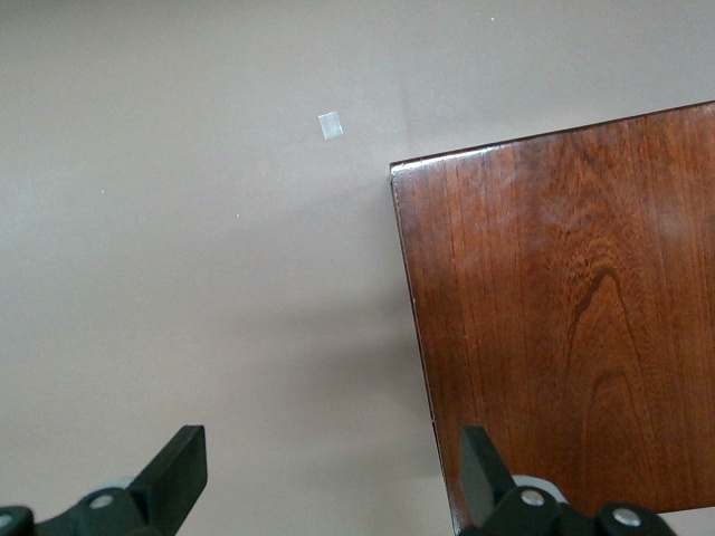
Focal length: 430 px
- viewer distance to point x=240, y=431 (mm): 613
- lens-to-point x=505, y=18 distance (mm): 513
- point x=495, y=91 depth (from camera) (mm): 527
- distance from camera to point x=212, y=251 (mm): 574
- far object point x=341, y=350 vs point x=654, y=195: point x=341, y=350
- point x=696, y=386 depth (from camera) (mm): 360
